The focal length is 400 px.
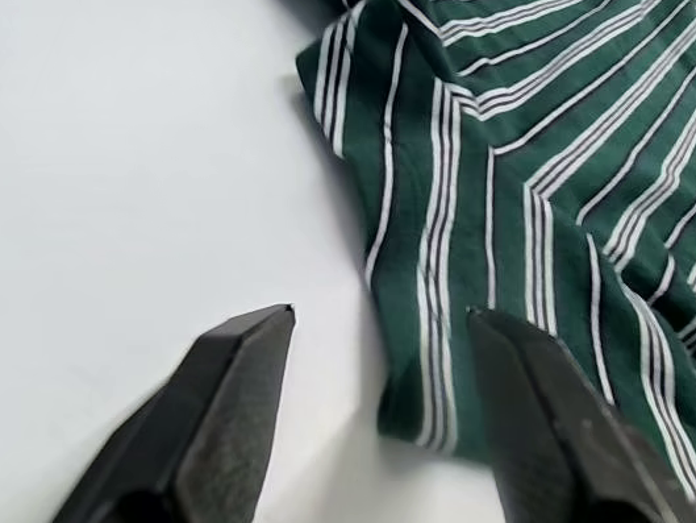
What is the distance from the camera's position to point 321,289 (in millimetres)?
125

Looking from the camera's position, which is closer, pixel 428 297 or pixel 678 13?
pixel 428 297

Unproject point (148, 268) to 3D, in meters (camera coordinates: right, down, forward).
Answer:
(-0.055, 0.002, 0.113)

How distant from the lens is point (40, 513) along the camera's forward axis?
85mm

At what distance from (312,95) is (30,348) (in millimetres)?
112

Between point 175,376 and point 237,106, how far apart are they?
0.356 feet

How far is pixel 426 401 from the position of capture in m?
0.111

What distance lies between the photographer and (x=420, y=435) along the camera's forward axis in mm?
108

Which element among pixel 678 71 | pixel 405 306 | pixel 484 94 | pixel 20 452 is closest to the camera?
pixel 20 452

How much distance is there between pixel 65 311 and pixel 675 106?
0.323 m

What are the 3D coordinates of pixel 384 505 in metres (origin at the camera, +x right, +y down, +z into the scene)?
(0.010, 0.064, 0.103)

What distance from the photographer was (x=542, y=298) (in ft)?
0.454

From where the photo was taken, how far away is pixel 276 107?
0.150 m

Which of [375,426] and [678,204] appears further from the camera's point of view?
[678,204]

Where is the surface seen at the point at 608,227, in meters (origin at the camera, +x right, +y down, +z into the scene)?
(0.114, -0.015, 0.169)

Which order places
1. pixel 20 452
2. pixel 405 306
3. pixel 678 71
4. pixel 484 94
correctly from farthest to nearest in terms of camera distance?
1. pixel 678 71
2. pixel 484 94
3. pixel 405 306
4. pixel 20 452

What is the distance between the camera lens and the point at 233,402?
65 millimetres

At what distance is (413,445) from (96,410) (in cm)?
8.2

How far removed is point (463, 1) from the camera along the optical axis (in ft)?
0.690

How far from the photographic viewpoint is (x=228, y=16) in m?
0.161

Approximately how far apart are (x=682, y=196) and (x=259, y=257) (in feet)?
0.689

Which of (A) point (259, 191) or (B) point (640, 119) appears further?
(B) point (640, 119)

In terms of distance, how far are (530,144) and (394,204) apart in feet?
0.286
